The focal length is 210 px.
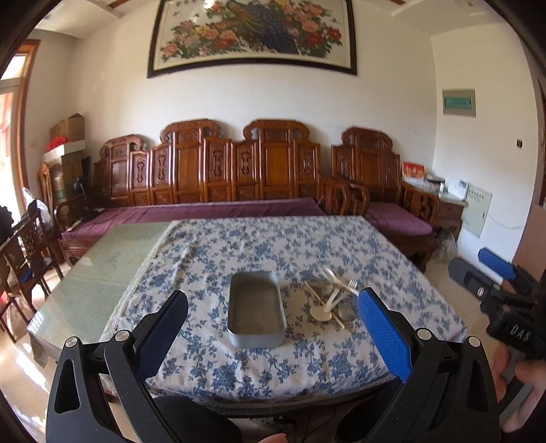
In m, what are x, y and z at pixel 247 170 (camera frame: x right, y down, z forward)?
(-0.192, -0.475, 1.580)

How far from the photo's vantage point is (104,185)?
1.469 meters

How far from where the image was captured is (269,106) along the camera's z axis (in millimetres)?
1464

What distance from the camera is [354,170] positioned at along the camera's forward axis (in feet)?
5.345

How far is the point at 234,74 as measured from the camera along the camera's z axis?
51.95 inches

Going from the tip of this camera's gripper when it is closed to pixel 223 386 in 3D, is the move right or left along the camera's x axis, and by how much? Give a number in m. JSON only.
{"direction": "left", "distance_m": 0.093}

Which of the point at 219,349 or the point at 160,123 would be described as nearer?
the point at 219,349

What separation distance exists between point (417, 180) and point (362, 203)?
3.373ft

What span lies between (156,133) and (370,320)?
75.96 inches

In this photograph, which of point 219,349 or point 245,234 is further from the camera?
point 245,234

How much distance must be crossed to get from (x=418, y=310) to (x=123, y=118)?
234.0 centimetres

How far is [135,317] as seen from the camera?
43.0 centimetres

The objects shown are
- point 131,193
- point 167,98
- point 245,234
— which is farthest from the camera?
point 131,193

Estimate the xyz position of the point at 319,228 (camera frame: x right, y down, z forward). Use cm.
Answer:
(21.0, -1.4, 93.0)

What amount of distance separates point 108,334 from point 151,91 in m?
1.847

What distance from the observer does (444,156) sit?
1.559 m

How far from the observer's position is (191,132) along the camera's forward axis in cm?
145.7

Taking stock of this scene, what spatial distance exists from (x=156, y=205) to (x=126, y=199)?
0.346 metres

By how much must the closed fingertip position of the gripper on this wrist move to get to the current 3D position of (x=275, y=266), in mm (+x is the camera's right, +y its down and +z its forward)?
(9, 77, 539)

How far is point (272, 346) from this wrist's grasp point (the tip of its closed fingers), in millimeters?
335

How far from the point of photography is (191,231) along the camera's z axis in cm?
87.1

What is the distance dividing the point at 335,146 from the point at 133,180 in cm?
175.7

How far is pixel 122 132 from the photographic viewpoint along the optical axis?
1392 mm

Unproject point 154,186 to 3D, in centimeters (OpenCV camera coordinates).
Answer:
(-99.1, -38.3, 153.2)

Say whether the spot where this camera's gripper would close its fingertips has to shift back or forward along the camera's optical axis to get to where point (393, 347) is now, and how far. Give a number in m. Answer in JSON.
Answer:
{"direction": "back", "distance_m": 0.060}

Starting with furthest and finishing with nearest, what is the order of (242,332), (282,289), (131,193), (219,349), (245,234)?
1. (131,193)
2. (245,234)
3. (282,289)
4. (242,332)
5. (219,349)

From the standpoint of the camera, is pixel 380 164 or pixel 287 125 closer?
pixel 287 125
